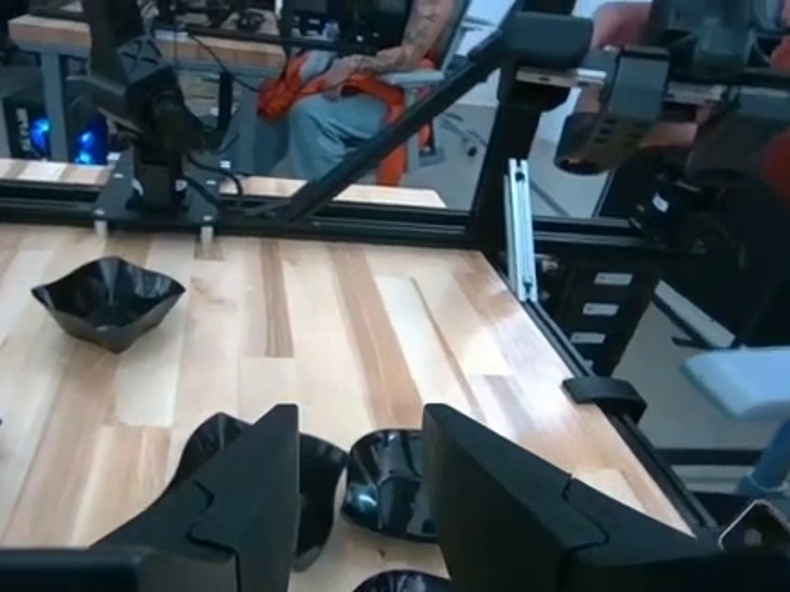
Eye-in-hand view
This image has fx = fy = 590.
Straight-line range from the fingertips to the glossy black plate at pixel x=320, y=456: 217 mm.
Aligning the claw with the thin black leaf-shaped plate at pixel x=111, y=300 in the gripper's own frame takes 171 mm to the left and 81 mm down.
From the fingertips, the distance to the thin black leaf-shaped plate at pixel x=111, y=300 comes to 401 mm.
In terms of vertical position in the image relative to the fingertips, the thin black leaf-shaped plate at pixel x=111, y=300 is further up.
